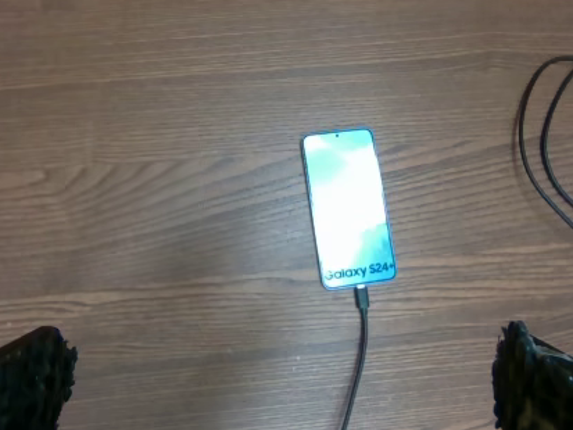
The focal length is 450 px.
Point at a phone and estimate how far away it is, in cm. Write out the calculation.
Position in the image: (344, 181)
Edge pixels: (337, 130), (360, 284)
Apparent size = sqrt((360 - 337)^2 + (284 - 130)^2) = 156 px
Actual size: about 15.7 cm
Depth = focal length * actual size / apparent size = 450 * 15.7 / 156 = 45.3 cm
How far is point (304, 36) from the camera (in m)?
0.492
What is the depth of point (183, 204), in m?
0.452
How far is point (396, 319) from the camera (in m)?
0.451
